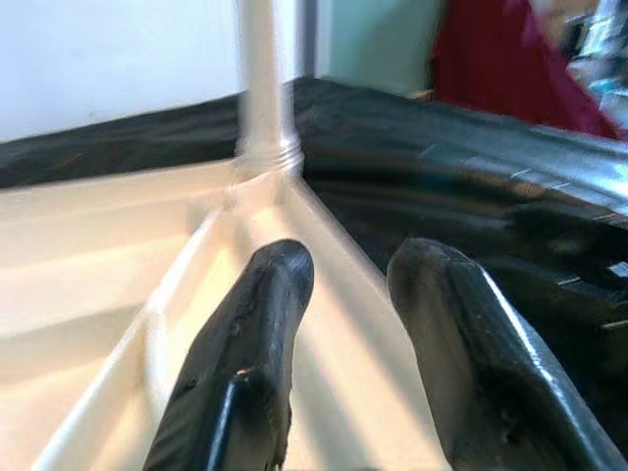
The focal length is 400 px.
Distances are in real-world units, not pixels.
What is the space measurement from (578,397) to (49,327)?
0.653 feet

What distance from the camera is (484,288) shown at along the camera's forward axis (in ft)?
0.22

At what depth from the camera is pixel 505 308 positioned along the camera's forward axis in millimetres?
65

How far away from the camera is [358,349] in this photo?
0.17 metres

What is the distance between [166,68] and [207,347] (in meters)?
0.54

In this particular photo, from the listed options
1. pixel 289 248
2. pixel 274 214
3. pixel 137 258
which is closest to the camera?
pixel 289 248

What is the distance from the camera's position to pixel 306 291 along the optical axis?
0.309 feet

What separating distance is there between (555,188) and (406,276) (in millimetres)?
336

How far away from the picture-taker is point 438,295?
0.07 meters

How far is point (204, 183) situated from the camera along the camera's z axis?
0.910 feet

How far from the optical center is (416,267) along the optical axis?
0.276 feet

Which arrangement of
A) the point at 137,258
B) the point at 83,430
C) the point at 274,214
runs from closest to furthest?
the point at 83,430
the point at 137,258
the point at 274,214

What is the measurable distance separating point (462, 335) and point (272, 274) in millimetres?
36

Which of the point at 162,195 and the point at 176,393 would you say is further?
the point at 162,195

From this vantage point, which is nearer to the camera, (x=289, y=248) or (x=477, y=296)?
(x=477, y=296)

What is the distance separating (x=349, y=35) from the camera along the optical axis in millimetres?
873

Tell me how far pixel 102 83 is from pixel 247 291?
0.50 meters

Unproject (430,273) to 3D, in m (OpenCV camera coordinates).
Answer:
(0.022, 0.007, 0.077)

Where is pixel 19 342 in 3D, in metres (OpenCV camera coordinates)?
(-0.128, 0.046, 0.169)

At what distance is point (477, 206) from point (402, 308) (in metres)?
0.26

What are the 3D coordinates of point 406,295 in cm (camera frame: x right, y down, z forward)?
(2.1, 1.4, 9.1)

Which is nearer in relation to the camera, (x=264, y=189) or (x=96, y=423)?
(x=96, y=423)

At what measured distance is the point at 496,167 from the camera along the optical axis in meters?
0.39
